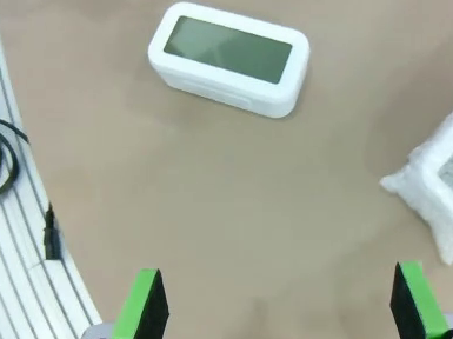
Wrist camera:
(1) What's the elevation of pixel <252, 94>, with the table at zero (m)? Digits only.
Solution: 0.042
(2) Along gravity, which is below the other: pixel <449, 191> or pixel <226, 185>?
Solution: pixel <226, 185>
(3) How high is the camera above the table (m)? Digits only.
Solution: 0.370
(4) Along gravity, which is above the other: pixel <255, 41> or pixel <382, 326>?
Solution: pixel <255, 41>
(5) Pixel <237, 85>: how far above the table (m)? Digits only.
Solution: 0.045
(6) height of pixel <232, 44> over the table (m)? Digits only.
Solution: 0.045
